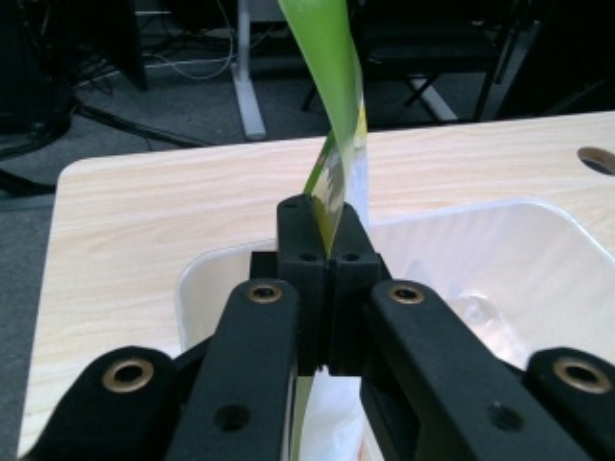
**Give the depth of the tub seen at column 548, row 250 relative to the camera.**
That's 26.9 cm.

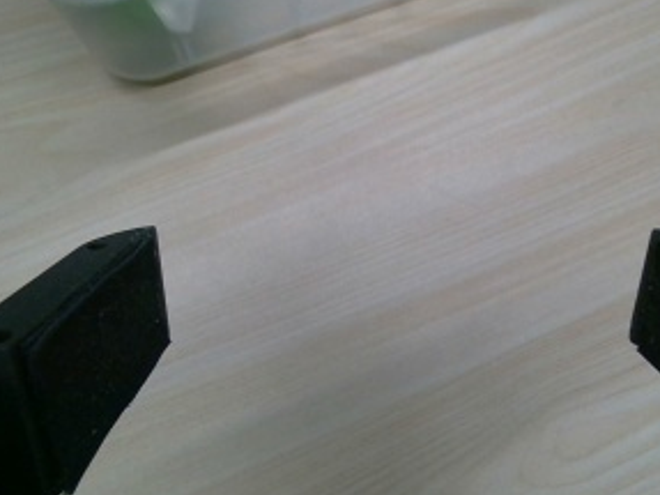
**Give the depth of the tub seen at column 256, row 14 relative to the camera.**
That's 19.9 cm.

